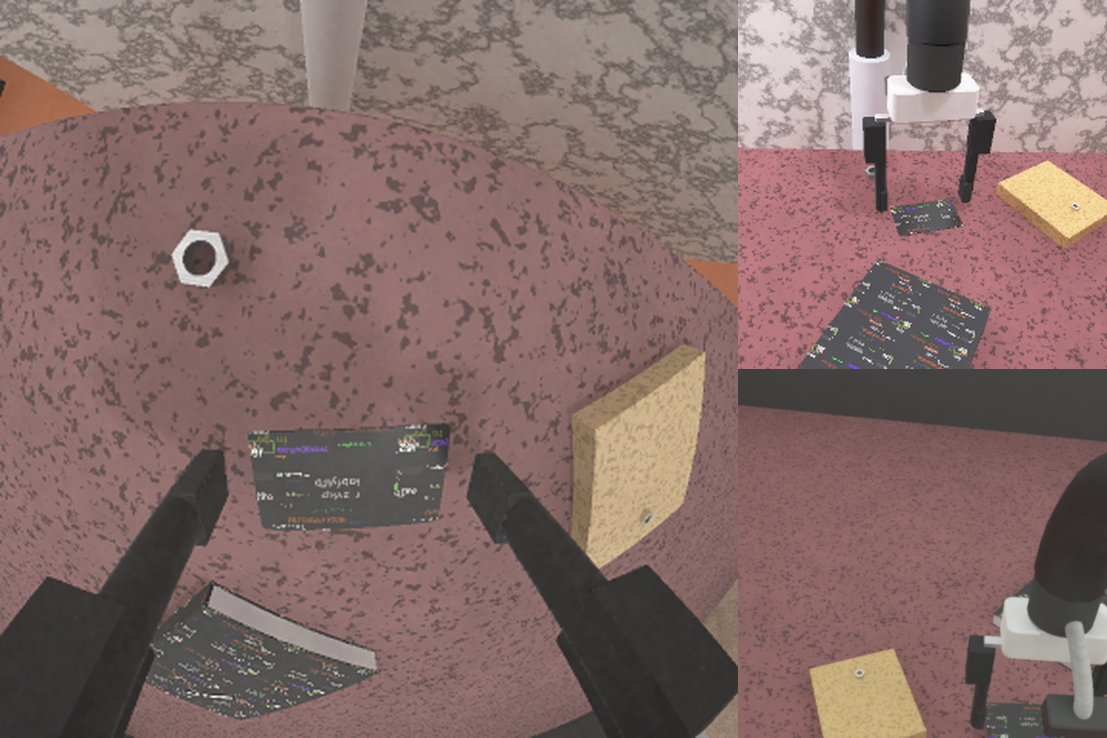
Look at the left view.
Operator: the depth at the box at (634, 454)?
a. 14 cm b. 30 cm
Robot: a.
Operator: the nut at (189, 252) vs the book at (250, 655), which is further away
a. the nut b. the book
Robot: b.
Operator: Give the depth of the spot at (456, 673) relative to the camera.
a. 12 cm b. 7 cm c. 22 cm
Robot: c.
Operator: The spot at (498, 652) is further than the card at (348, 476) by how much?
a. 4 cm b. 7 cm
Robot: b.
